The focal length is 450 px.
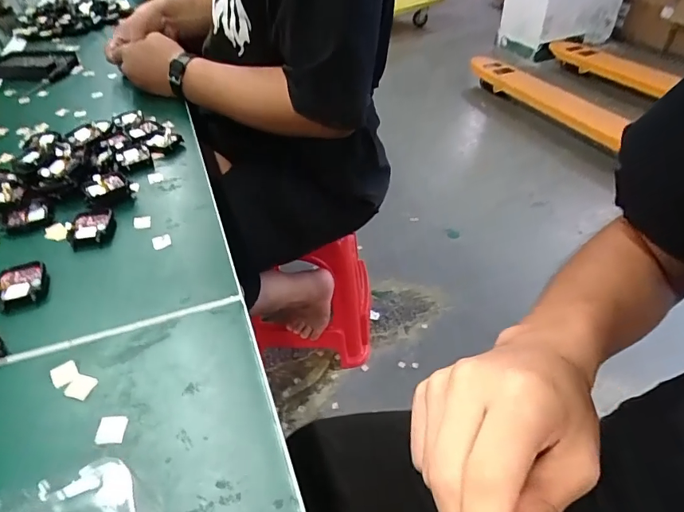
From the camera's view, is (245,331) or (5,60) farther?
(5,60)

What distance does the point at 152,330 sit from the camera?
0.314m

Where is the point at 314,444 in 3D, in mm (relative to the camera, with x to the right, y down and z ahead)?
(-37, 251, 592)

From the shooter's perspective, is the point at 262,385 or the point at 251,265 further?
the point at 251,265

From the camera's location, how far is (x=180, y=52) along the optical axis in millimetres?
608

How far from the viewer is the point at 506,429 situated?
0.194 m

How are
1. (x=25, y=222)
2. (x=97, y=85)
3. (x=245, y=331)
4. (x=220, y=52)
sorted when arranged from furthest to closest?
(x=97, y=85)
(x=220, y=52)
(x=25, y=222)
(x=245, y=331)

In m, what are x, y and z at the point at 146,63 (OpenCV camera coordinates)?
(-0.278, -0.274, 0.618)

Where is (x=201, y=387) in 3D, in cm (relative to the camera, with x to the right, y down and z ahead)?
(-9.0, 8.5, 28.1)

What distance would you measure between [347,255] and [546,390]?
83.3 centimetres

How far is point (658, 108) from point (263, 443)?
372 mm

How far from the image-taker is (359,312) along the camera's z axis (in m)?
1.133

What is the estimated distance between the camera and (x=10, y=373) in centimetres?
28.8

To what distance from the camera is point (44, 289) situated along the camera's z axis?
13.68 inches

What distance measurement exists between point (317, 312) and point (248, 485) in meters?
0.791

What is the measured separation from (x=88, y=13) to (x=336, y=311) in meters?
0.875

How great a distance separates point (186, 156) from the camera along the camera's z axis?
0.513 m

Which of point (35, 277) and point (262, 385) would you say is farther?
point (35, 277)

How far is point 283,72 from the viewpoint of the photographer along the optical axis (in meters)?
0.535

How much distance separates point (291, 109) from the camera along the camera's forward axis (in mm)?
557

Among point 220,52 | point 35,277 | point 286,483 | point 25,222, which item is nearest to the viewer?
point 286,483

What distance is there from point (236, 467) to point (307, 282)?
27.74 inches

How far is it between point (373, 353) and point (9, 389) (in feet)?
3.215
